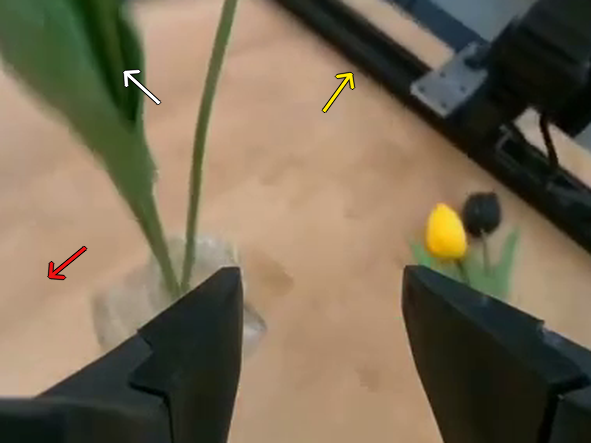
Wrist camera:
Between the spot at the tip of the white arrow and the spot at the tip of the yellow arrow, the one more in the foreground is the spot at the tip of the white arrow.
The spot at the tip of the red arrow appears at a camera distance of 13.1 inches.
